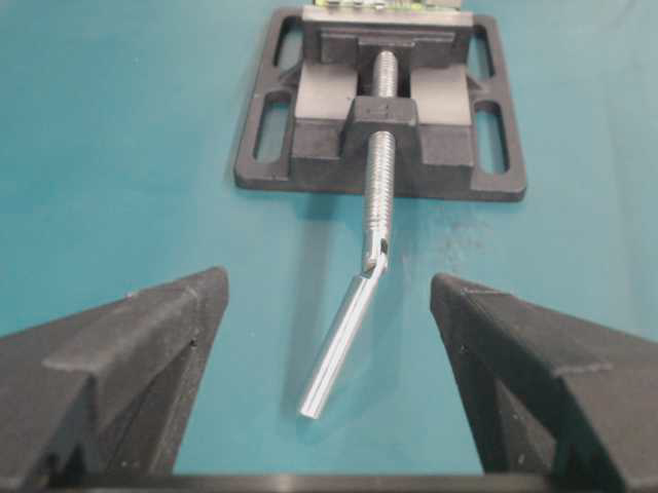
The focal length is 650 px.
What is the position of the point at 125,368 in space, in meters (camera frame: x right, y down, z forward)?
(-0.029, 0.019, 0.099)

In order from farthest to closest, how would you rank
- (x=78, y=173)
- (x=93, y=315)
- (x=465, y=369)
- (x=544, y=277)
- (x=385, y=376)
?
1. (x=78, y=173)
2. (x=544, y=277)
3. (x=385, y=376)
4. (x=465, y=369)
5. (x=93, y=315)

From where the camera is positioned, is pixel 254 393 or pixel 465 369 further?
pixel 254 393

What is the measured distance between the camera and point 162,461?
12.4cm

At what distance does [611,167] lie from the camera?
38.9 cm

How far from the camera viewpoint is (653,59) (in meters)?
0.47

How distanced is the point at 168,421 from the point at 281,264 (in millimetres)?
212

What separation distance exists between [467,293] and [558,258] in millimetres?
222

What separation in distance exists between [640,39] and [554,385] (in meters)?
0.47

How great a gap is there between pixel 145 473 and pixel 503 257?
0.26 meters

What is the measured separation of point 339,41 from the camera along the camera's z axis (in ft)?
1.31

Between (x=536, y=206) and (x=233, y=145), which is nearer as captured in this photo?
(x=536, y=206)

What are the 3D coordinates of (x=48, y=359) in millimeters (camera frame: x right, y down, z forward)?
(-38, 17, 93)

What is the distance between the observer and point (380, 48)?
0.39m

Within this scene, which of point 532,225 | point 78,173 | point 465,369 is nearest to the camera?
point 465,369

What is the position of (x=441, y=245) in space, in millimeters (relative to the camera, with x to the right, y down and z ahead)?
(66, 2, 348)

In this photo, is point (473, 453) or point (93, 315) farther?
point (473, 453)

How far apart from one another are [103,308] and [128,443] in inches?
1.06

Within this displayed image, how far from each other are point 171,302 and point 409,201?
25.9 cm

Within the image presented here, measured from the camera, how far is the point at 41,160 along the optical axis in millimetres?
393

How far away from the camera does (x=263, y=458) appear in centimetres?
27.2

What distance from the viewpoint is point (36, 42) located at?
47.9 centimetres

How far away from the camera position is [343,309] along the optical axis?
282 millimetres
